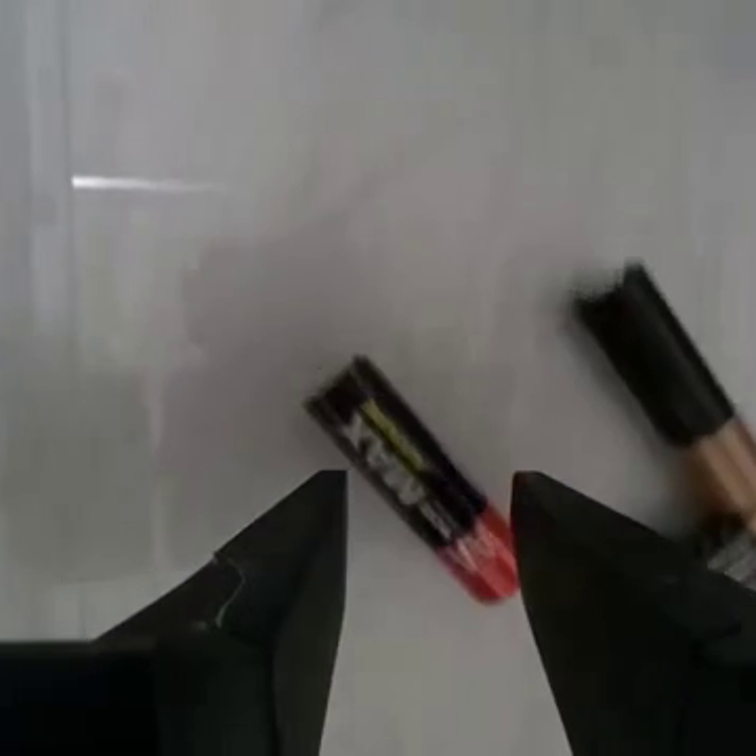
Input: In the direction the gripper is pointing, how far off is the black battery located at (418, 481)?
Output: 0.006 m
